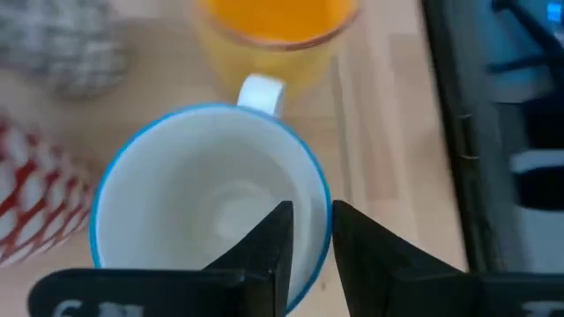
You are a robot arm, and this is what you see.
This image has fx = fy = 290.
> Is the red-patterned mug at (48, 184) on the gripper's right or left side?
Left.
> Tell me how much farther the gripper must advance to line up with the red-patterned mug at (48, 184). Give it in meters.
0.022 meters.
